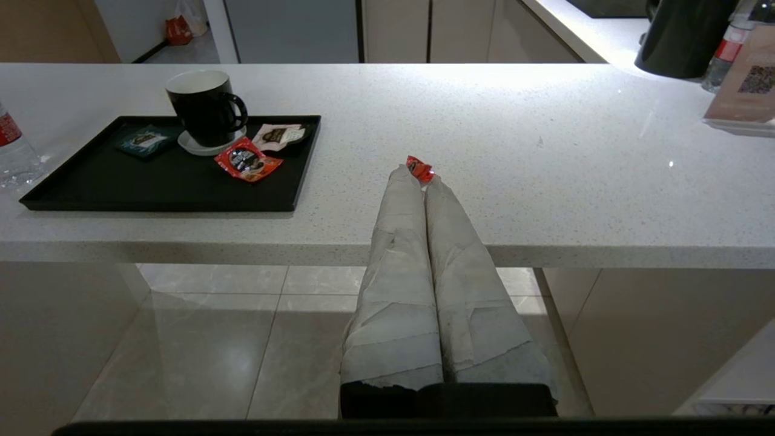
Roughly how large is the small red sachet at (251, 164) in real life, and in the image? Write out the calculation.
Actual size ≈ 7.5 cm
Edges: (226, 148), (268, 175)
Size in pixels = √((268 - 226)² + (175 - 148)²) = 50 px
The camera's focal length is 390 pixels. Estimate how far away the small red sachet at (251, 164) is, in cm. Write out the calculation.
Distance from the camera = focal length · actual size / size in pixels = 390 · 7.5 / 50 = 58.5 cm
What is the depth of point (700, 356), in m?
0.757
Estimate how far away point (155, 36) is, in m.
3.696
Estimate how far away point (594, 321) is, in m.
1.100
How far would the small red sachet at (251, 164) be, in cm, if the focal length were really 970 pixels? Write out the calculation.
Distance from the camera = focal length · actual size / size in pixels = 970 · 7.5 / 50 = 145.5 cm
